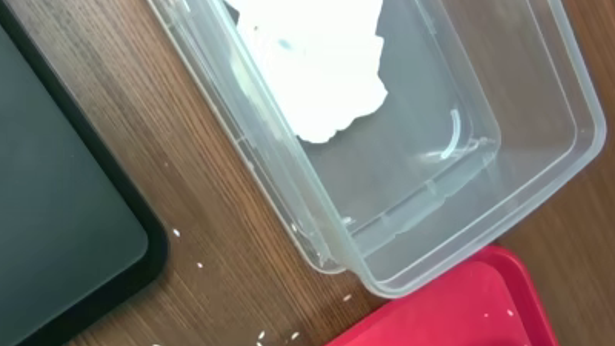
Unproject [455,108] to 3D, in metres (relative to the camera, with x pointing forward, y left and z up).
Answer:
(0.399, -0.114, 0.049)

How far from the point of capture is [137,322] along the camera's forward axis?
31.4 centimetres

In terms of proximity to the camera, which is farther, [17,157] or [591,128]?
[591,128]

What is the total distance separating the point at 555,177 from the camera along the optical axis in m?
0.308

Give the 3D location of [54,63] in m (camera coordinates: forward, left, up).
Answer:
(0.301, 0.155, 0.067)

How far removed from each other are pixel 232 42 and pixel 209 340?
19.8 centimetres

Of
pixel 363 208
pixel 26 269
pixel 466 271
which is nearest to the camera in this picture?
pixel 26 269

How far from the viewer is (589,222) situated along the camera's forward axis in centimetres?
45.4

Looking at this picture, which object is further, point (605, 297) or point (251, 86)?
point (605, 297)

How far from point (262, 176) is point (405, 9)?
0.544ft

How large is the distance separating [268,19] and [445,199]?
0.186 m

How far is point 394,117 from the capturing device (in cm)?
38.1

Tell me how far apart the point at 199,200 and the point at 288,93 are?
9.2cm

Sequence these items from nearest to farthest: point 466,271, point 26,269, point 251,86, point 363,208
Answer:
point 251,86
point 26,269
point 363,208
point 466,271

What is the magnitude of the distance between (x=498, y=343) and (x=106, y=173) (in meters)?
0.337

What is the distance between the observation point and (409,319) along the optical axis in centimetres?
38.6

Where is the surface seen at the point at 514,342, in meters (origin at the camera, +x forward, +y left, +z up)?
(0.421, -0.174, -0.143)

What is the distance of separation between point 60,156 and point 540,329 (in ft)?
1.283

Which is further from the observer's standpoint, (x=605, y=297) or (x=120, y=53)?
(x=605, y=297)

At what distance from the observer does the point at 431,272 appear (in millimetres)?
274

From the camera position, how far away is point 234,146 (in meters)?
0.340

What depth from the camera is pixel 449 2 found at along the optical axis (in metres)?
0.382

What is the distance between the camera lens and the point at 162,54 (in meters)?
0.325
